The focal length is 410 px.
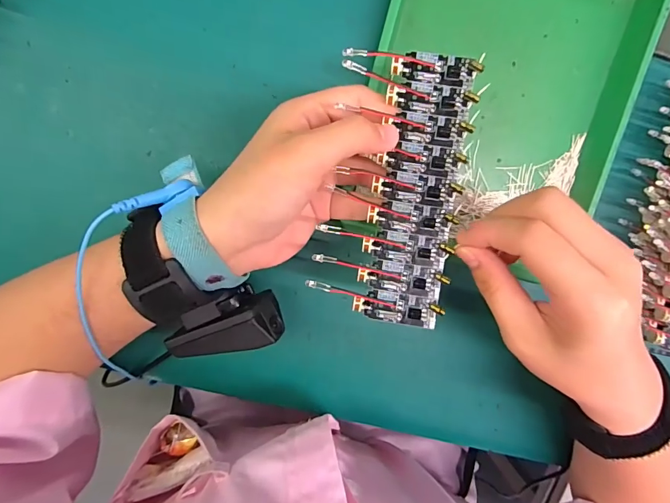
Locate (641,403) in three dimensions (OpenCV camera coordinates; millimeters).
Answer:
(159, 78, 212)

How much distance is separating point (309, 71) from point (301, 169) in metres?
0.117

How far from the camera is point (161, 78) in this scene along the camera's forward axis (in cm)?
25.9

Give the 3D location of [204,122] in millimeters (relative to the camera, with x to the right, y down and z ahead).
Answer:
(-85, -84, 266)

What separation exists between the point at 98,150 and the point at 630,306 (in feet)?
0.996

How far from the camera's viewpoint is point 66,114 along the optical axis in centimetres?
26.1

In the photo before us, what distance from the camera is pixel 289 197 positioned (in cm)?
18.8

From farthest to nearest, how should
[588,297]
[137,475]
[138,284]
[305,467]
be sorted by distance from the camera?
[137,475] > [305,467] > [138,284] > [588,297]

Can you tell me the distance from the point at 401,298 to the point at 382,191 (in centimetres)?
5.7

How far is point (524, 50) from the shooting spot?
266 mm

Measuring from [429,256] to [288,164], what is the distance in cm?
8.6

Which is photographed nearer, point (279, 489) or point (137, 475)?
point (279, 489)

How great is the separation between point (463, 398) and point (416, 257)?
0.536ft

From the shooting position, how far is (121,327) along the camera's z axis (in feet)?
0.776

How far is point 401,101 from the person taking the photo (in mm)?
213

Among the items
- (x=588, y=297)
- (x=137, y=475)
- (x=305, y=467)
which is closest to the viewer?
(x=588, y=297)

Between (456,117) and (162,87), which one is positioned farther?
(162,87)

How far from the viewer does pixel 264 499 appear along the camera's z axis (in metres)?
0.208

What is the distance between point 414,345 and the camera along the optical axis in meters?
0.314

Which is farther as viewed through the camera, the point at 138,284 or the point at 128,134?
the point at 128,134

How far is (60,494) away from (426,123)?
0.867 feet

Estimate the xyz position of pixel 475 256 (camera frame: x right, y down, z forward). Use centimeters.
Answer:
(7.0, 0.3, 20.5)

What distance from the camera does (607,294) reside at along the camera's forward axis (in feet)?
0.545
